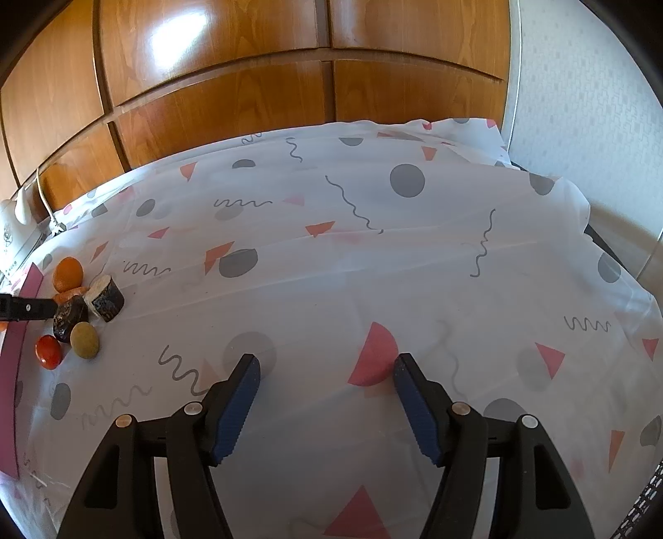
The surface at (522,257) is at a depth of 16.5 centimetres.
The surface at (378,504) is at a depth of 7.5 centimetres.
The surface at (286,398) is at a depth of 11.2 centimetres.
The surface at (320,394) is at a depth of 11.3 centimetres.
